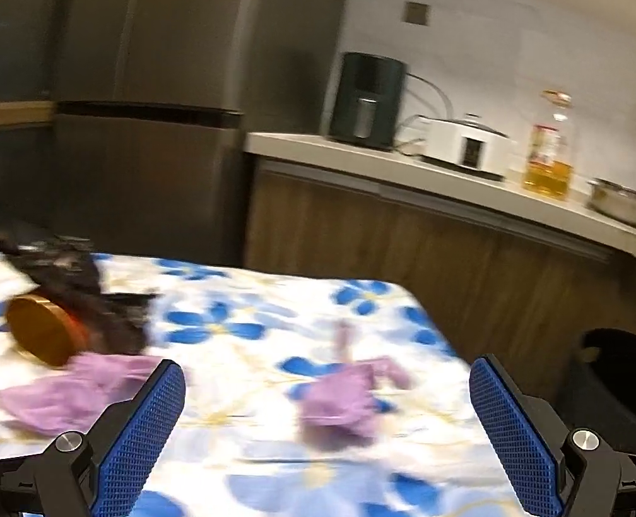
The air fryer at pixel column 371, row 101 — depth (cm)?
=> About 106.7 cm.
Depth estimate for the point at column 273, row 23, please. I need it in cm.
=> The camera is 83.5 cm from the point at column 273, row 23.
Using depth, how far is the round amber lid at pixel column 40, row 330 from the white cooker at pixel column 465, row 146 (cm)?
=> Close to 102.8 cm.
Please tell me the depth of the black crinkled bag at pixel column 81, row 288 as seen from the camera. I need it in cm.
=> That's 24.7 cm.
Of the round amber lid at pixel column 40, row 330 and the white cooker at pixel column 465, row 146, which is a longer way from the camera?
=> the white cooker
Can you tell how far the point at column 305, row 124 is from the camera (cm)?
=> 122.2 cm or so.
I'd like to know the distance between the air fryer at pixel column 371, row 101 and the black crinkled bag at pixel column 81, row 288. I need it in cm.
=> About 101.0 cm, straight-line.
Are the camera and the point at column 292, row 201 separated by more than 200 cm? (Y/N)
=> N
